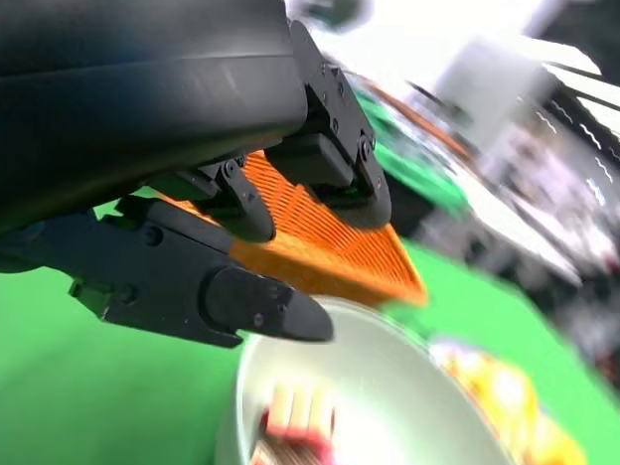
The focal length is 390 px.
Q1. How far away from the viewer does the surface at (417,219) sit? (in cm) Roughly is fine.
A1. 107 cm

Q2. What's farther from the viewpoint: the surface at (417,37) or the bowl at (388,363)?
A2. The surface at (417,37)

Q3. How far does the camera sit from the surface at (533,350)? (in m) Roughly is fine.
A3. 0.67 m

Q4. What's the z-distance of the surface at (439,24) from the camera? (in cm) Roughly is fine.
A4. 187 cm

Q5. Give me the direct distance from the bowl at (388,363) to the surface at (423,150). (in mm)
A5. 853 mm

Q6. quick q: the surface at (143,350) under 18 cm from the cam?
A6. No

